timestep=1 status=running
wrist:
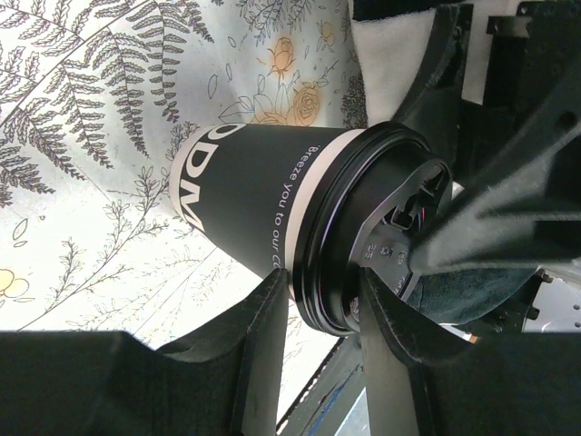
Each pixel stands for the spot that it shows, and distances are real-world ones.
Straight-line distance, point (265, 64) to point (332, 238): 14 cm.
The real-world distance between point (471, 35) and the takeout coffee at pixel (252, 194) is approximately 14 cm.
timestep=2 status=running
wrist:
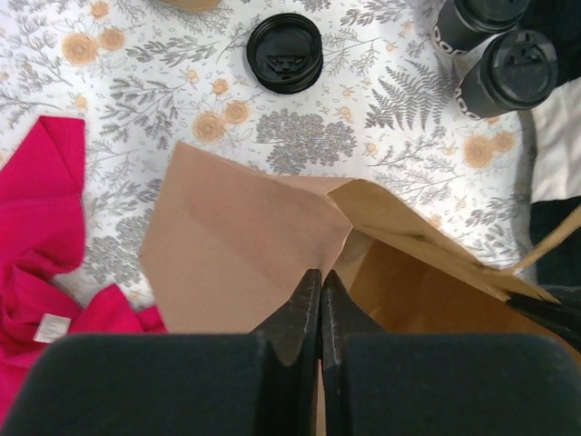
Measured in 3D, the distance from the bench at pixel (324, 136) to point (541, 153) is 29 cm.
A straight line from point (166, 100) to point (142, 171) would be 9 cm long.
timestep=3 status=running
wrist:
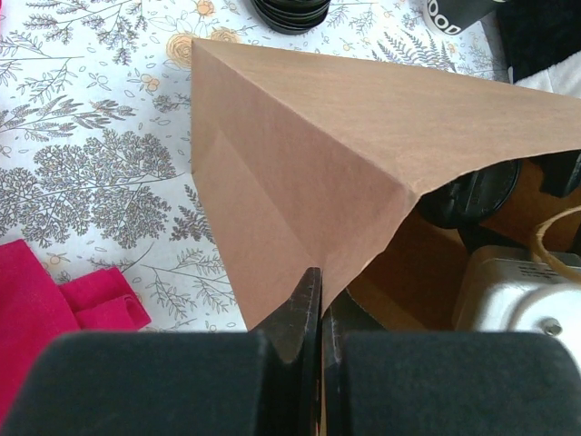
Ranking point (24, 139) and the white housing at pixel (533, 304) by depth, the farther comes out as point (24, 139).
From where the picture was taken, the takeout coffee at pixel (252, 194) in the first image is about 16 cm away.
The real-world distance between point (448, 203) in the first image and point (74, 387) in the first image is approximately 14 cm.
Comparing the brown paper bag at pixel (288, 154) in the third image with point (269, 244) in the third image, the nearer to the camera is the brown paper bag at pixel (288, 154) in the third image.
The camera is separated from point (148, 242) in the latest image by 36 cm.
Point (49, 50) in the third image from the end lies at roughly 16 cm from the camera.
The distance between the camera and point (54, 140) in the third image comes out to 35 cm.
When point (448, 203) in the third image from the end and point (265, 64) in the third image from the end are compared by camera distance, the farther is point (265, 64) in the third image from the end.
